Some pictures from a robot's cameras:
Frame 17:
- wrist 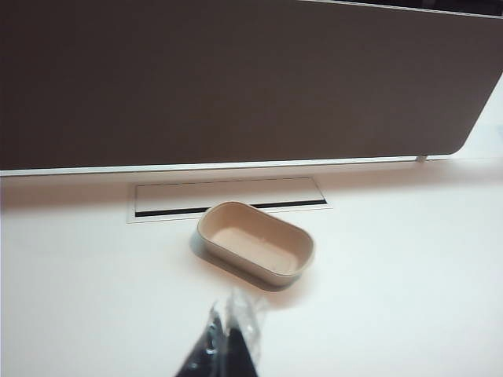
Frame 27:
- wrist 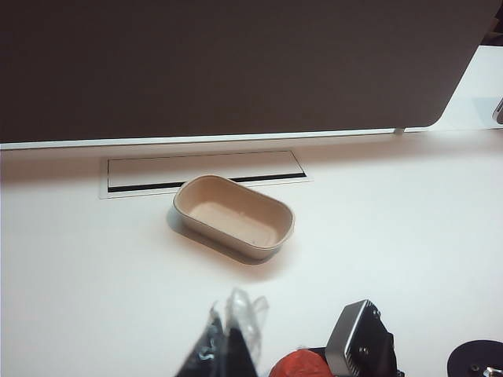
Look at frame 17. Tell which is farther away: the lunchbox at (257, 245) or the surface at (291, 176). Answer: The surface at (291, 176).
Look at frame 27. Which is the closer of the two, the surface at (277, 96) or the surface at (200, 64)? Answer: The surface at (200, 64).
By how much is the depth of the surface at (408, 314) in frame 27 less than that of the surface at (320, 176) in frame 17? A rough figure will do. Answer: 12 inches.
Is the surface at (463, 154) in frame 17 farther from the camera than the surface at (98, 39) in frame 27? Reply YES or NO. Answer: YES.
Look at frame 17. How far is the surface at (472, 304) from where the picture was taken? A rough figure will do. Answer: 22 inches.
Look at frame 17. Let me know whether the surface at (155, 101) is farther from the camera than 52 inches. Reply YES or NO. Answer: NO.
